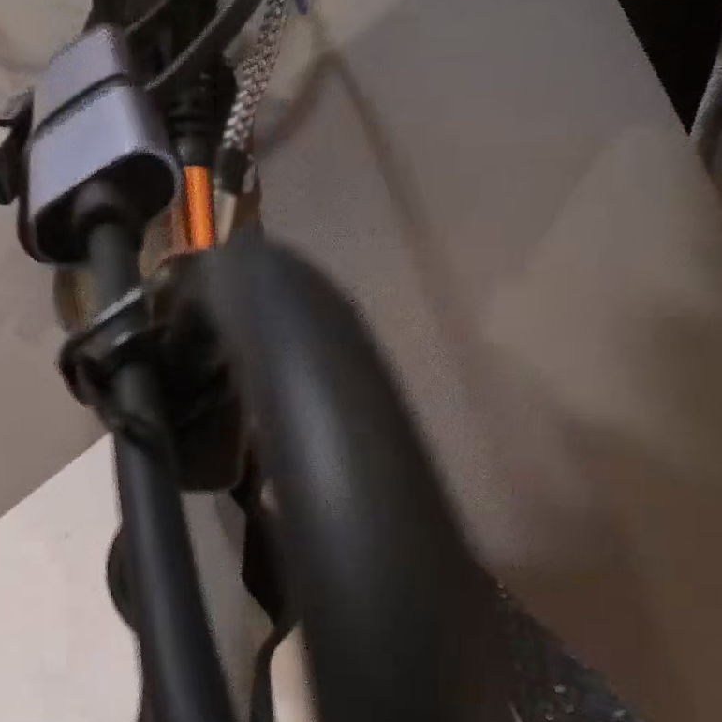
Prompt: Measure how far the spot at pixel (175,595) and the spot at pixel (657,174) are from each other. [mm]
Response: 230mm

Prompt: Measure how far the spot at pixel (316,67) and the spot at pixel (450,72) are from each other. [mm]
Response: 43mm

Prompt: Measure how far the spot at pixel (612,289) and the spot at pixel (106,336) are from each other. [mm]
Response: 171mm

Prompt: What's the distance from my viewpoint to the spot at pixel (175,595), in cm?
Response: 6.8cm

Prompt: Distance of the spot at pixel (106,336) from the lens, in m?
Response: 0.092m

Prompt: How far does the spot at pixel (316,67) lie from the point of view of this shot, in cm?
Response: 24.7cm

